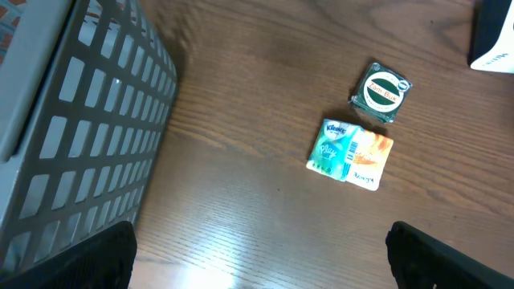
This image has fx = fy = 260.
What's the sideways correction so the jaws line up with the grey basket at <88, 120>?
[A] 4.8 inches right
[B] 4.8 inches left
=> [B] 4.8 inches left
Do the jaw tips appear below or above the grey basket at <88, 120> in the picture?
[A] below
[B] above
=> [A] below
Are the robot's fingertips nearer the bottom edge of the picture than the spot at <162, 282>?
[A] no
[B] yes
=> [A] no
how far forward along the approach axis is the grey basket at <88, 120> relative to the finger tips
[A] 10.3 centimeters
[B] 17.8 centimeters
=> [A] 10.3 centimeters
